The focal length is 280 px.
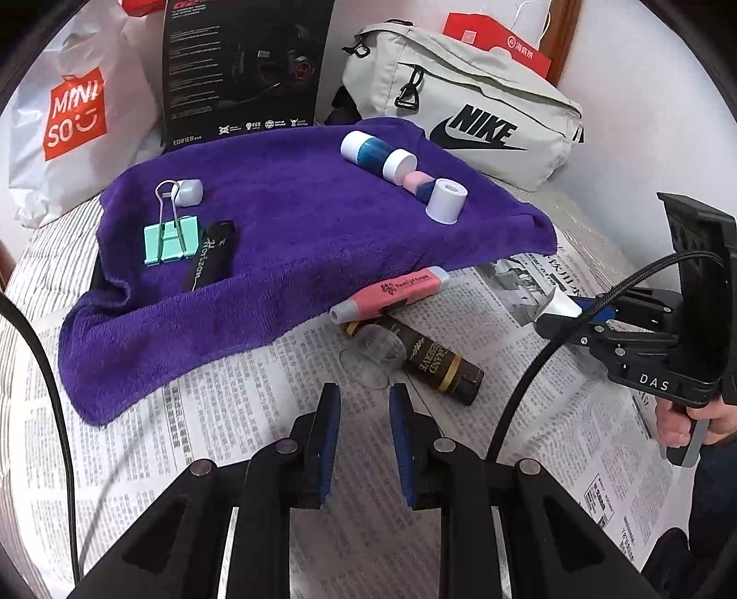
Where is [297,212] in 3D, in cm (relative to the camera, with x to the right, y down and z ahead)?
(-5.1, -8.2, 20.0)

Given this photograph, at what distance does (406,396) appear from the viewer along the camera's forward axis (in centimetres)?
10.8

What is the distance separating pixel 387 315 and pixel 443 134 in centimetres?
29.9

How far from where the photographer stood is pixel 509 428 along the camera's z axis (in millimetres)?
130

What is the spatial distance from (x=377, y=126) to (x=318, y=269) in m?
0.262

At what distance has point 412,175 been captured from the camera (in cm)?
23.9

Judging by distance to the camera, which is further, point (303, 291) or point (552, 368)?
point (552, 368)

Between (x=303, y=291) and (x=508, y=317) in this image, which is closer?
(x=303, y=291)

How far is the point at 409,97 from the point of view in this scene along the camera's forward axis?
0.271 meters

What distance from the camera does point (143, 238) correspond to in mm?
159

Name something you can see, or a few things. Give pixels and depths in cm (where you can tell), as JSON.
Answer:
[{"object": "grey Nike bag", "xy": [465, 106], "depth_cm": 27.2}, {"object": "white Miniso bag", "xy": [69, 115]}, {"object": "clear plastic cup", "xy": [376, 350]}, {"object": "purple towel", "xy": [295, 221], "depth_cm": 19.4}, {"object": "black Edifier box", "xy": [244, 69]}, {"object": "pink flashlight earpick", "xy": [392, 295], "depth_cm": 14.8}]

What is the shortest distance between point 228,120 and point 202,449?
37.6 centimetres

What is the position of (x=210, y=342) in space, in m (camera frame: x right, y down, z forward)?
(-0.073, 0.010, 0.120)

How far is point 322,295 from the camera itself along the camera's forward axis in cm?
14.1

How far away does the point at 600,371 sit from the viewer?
0.163 metres

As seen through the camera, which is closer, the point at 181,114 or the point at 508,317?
the point at 508,317

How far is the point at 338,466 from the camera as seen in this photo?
0.110m

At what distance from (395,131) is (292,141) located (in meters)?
0.129
